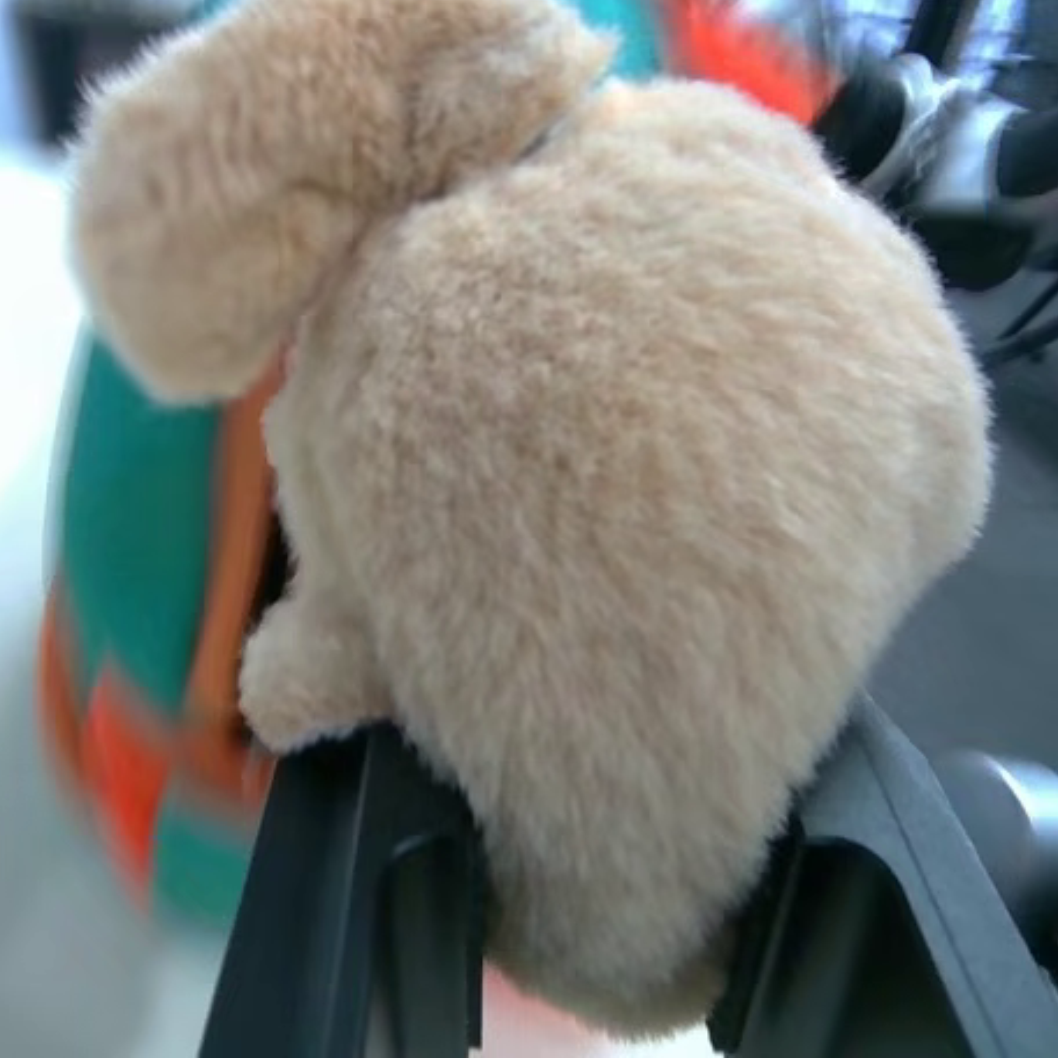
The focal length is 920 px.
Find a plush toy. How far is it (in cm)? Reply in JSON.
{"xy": [627, 414], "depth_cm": 6.0}
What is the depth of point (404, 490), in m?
0.063
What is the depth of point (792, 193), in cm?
6.8
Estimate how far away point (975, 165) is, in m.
0.388
